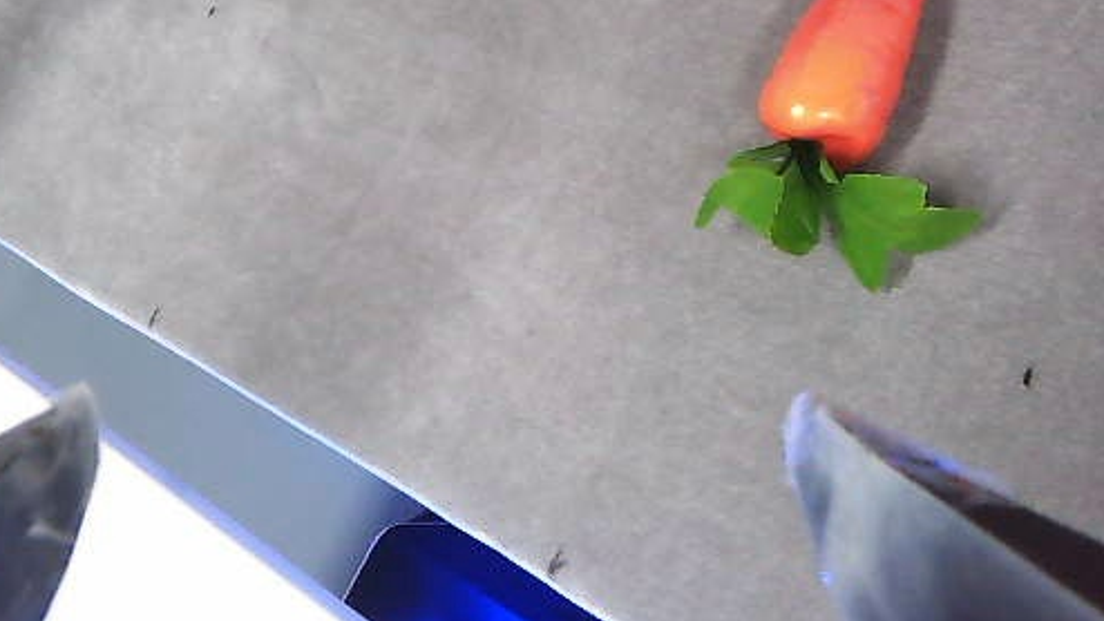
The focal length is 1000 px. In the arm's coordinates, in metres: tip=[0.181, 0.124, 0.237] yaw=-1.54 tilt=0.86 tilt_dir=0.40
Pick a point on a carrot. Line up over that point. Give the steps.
Carrot: at (870, 18)
Where the gripper would land: (715, 578)
Offset right in the image ≈ 0.074 m
Offset up in the image ≈ 0.176 m
Image right, in the arm's axes = (cos(yaw), sin(yaw)) = (cos(-1.54), sin(-1.54)) = (0.031, -1.000)
Image up, in the arm's axes = (-sin(yaw), cos(yaw)) = (1.000, 0.031)
Move = offset right × image right + offset up × image up = 0.074 × (0.031, -1.000) + 0.176 × (1.000, 0.031) = (0.178, -0.069) m
Target = tip + move = (0.181, 0.124) + (0.178, -0.069) = (0.359, 0.055) m
Distance to move = √(0.178² + (-0.069)²) = 0.191 m
Lined up before moving (within 0.02 m)? 0.191 ≥ 0.02, so no
